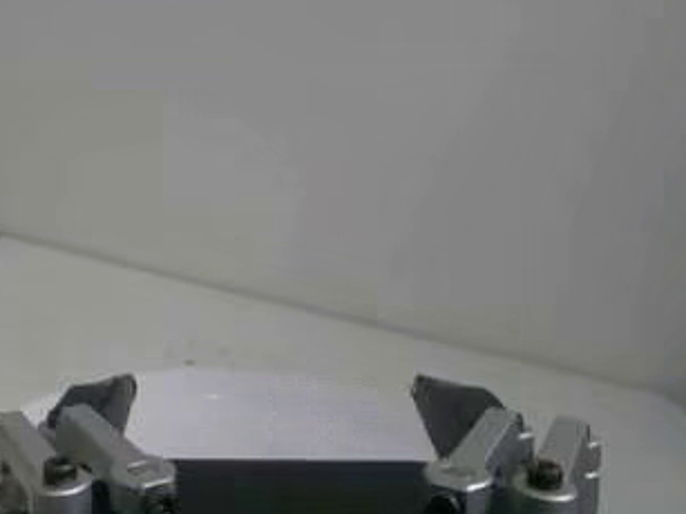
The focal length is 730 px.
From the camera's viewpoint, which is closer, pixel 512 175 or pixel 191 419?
pixel 191 419

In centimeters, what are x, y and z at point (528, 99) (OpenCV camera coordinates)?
(13.9, -12.1, 57.8)

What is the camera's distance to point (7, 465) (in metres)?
0.153

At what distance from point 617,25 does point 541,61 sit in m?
0.057

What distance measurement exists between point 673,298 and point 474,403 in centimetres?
46.2

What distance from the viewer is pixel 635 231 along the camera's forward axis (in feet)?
1.966

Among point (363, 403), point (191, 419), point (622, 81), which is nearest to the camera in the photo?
point (191, 419)

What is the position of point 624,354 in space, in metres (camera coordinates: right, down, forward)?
(0.223, 0.077, 0.629)

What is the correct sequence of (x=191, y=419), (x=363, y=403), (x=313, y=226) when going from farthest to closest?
(x=313, y=226) > (x=363, y=403) > (x=191, y=419)

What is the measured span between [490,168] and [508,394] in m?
0.173

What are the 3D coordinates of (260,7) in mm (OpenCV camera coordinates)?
(-67, -201, 578)

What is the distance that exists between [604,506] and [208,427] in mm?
234

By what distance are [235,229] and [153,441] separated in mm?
274

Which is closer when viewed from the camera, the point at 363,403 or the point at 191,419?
the point at 191,419

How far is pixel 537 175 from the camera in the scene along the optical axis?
594 mm

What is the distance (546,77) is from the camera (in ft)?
1.875

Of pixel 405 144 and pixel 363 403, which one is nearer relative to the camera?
pixel 363 403

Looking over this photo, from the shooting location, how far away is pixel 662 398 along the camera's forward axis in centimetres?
62.7

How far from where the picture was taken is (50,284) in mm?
575

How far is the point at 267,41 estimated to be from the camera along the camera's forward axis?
1.919 feet

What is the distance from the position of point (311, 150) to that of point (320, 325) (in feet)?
0.475

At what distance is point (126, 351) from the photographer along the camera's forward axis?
0.496m

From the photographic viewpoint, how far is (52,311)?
526 mm
